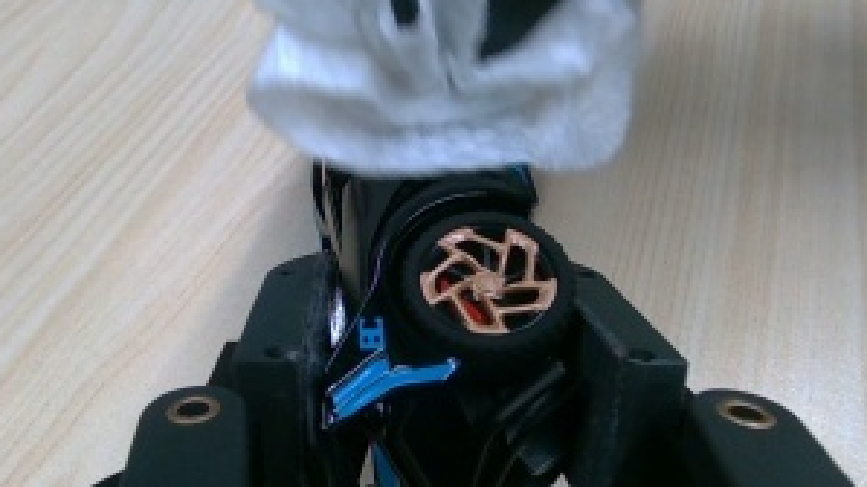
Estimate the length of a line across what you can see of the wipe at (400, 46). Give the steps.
True size ≈ 5.6 cm
Endpoints: (270, 40), (635, 58)
Size in pixels = sqrt((635 - 270)^2 + (58 - 40)^2) = 365 px
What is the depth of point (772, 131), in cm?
18.1
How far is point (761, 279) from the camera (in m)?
0.152
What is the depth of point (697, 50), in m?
0.205
